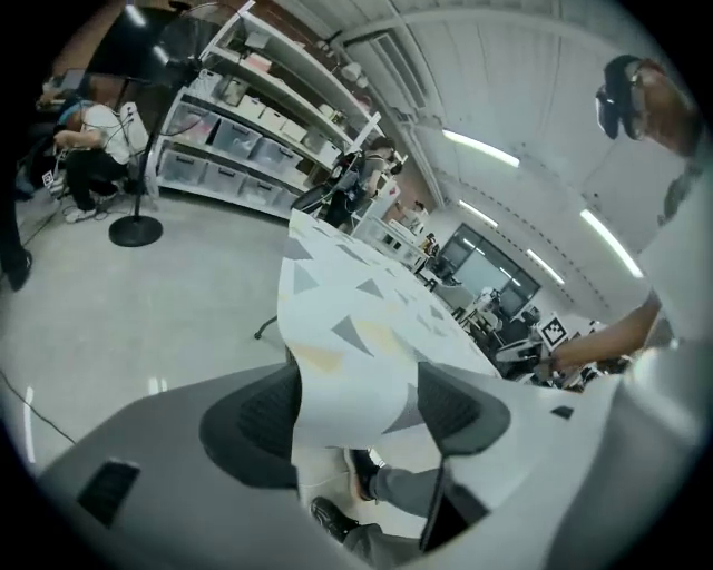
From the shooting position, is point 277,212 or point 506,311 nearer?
point 277,212

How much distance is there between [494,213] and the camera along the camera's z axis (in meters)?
3.44

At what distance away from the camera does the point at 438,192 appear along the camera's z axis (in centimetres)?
430.1

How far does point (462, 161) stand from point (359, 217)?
8.320 ft

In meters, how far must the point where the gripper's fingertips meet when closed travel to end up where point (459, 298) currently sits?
1.82

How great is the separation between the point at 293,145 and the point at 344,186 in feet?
2.83

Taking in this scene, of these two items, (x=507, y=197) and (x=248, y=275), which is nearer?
(x=248, y=275)

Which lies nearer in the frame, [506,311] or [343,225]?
[343,225]

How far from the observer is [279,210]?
192.5 centimetres

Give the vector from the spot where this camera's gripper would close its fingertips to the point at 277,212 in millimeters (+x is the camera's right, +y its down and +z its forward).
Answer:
(-1056, -953, 1799)

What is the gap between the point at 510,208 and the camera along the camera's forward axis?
286.2 cm

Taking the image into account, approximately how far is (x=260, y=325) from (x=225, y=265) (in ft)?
1.79

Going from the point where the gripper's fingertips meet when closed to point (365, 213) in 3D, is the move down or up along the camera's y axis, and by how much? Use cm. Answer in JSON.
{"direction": "up", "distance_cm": 131.8}

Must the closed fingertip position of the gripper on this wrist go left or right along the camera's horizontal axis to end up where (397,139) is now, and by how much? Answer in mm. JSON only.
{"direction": "right", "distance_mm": 723}

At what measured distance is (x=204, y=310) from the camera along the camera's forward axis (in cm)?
68.3

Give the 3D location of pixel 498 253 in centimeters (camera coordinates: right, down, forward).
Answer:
(449.8, -97.6, 456.6)

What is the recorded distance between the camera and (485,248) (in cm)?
480.8

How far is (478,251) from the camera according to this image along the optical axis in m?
4.95

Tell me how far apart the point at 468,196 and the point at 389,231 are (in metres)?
3.69

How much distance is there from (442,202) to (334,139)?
4.19 meters

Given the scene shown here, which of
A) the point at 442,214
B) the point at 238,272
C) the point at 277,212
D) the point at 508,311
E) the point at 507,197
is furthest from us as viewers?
the point at 442,214

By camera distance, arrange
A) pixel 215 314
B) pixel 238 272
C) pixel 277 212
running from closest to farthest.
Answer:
pixel 215 314 < pixel 238 272 < pixel 277 212

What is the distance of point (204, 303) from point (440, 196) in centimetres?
572.6

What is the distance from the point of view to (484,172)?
2.53 meters

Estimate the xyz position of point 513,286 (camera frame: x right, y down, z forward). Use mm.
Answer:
(4854, 117, 4297)

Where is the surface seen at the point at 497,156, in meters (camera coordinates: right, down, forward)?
(1.809, -1.685, 1.536)

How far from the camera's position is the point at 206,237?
1037 mm
